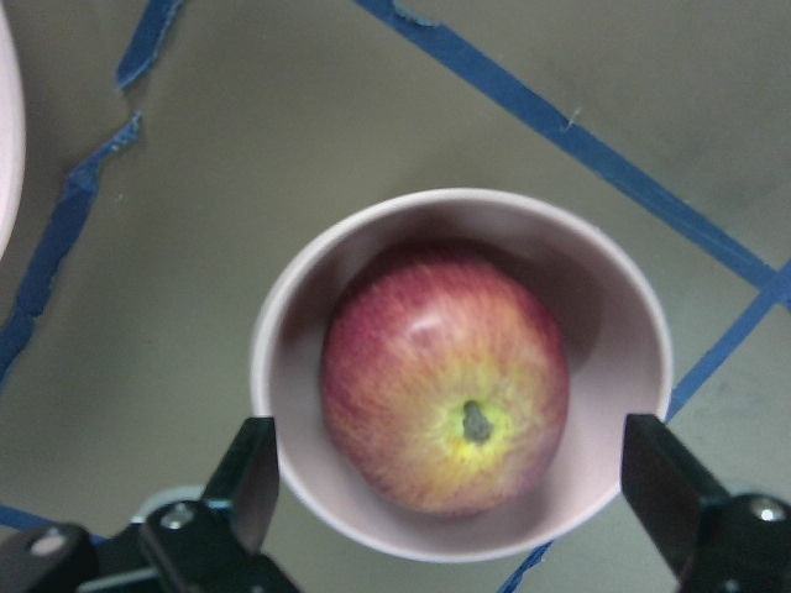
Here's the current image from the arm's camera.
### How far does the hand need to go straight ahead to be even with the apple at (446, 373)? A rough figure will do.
approx. 1 centimetre

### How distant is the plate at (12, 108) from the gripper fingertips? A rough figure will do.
approx. 14 centimetres

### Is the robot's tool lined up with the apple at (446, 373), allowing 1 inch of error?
yep

